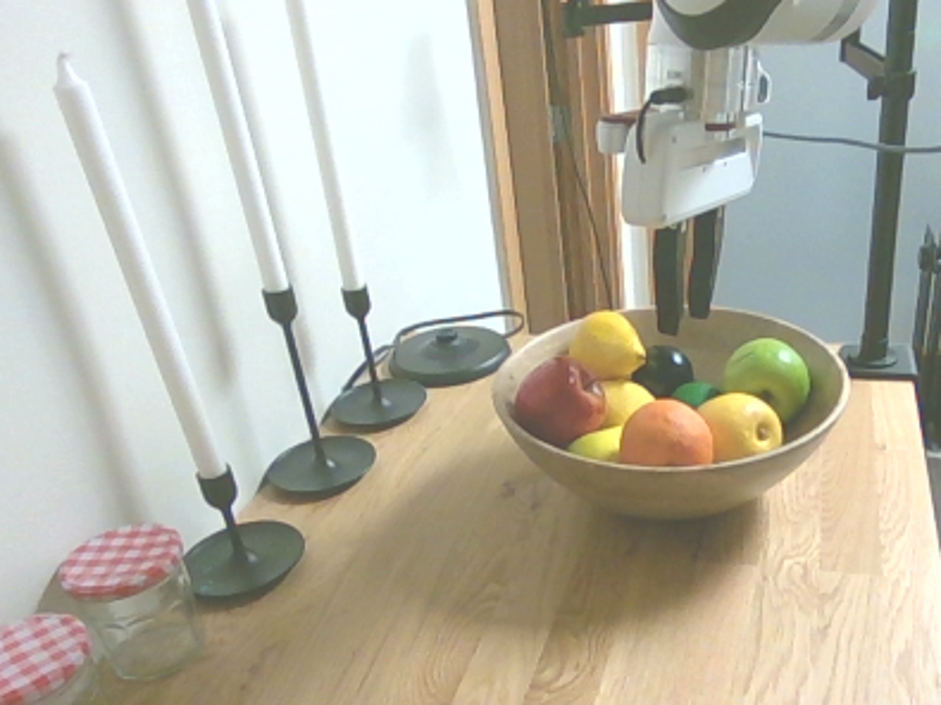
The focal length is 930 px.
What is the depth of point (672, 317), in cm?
77.0
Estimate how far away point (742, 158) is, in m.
0.796
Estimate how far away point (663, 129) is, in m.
0.661
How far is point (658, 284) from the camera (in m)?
0.760
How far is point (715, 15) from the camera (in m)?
0.563
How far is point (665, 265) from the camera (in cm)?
74.7
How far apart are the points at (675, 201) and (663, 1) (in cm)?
15.0
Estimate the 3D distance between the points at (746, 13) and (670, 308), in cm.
25.9
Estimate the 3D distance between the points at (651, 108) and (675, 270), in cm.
13.2
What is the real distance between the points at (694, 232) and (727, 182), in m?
0.051
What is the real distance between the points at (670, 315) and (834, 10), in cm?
25.9
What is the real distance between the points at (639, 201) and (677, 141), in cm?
5.1
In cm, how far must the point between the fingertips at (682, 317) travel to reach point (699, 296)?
3.1
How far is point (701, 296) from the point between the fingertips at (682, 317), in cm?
3.1
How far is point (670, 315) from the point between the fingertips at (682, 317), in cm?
3.9
